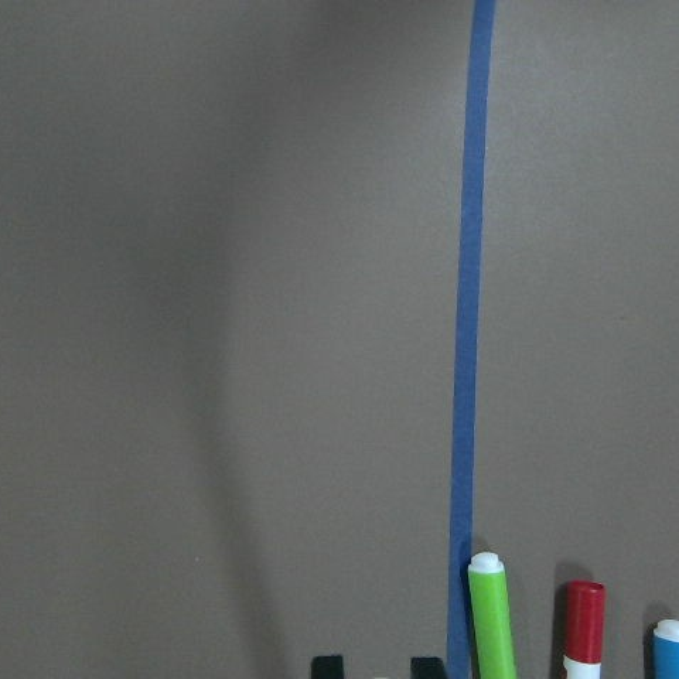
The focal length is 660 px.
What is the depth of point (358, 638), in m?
0.28
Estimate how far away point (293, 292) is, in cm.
28.3
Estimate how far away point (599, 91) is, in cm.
30.3
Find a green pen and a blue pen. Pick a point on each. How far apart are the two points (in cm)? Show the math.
Green pen: pixel (485, 569), depth ≈ 27.2 cm
Blue pen: pixel (674, 647), depth ≈ 27.8 cm
Gap in the image plane ≈ 8.9 cm
Depth gap = 27.8 − 27.2 = 0.6 cm
Total distance = √(gap in the image plane² + depth gap²) = √(8.9² + 0.6²) = 8.9 cm
